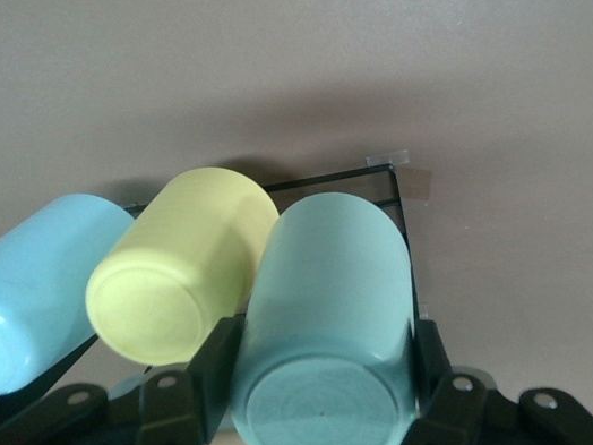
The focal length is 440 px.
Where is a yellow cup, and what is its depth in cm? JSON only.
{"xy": [179, 274], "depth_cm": 17.5}
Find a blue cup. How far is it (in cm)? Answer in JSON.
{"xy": [323, 376], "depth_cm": 12.5}
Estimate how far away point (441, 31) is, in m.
0.293
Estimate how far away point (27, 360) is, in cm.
19.1
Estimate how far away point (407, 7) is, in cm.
28.9
